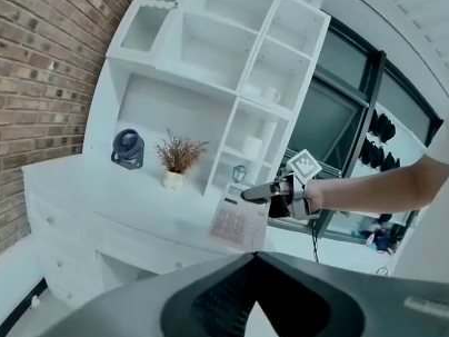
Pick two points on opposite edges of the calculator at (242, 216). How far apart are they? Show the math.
Real size ≈ 11.8 cm
Endpoints: (216, 208), (266, 225)
Size in the image = √((266 − 216)² + (225 − 208)²) = 53 px
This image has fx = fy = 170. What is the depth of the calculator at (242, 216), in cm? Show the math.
Depth = focal length × real size / size in the image = 170 × 11.8 / 53 = 37.8 cm
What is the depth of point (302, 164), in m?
0.389
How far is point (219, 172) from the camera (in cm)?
106.5
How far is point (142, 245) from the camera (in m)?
0.439
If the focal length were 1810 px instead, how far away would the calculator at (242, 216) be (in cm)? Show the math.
Depth = focal length × real size / size in the image = 1810 × 11.8 / 53 = 403.0 cm
